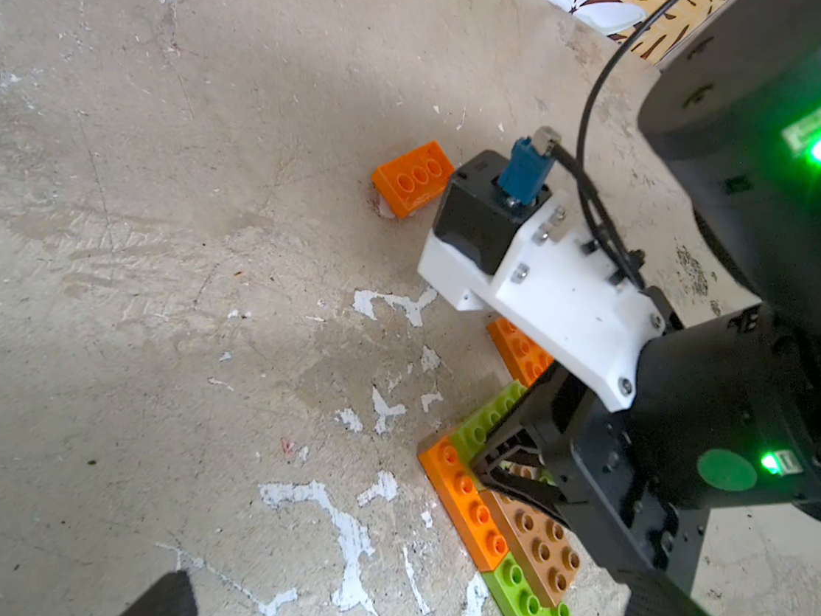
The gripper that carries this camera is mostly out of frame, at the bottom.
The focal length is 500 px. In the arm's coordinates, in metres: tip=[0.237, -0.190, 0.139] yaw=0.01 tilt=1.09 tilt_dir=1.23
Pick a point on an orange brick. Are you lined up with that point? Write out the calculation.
Orange brick: at (412, 178)
Spot straight below the gripper: (230, 610)
Gap right in the picture ≈ 0.067 m
Gap up in the picture ≈ 0.227 m
Picture right, in the arm's axes = (cos(yaw), sin(yaw)) = (cos(0.01), sin(0.01)) = (1.000, 0.010)
Picture up, in the arm's axes = (-sin(yaw), cos(yaw)) = (-0.010, 1.000)
Move = gap right × picture right + gap up × picture up = 0.067 × (1.000, 0.010) + 0.227 × (-0.010, 1.000) = (0.065, 0.228) m
New position = tip + move = (0.237, -0.190) + (0.065, 0.228) = (0.302, 0.038) m
Length of the move = √(0.065² + 0.228²) = 0.237 m
Lined up (within 0.02 m)? 0.237 ≥ 0.02, so no
